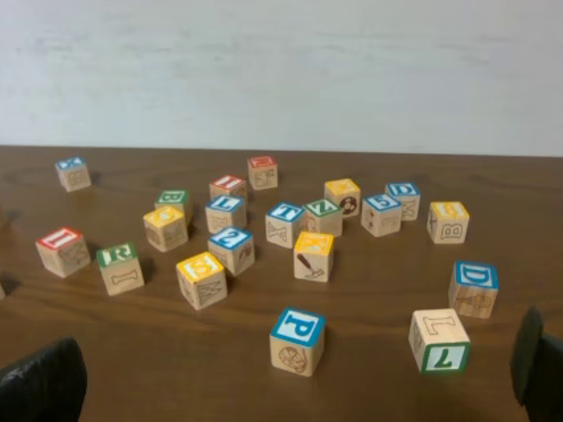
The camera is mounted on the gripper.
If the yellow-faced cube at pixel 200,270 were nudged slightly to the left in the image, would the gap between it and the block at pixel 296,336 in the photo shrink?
no
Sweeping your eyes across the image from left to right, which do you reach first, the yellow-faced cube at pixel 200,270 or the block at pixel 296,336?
the yellow-faced cube
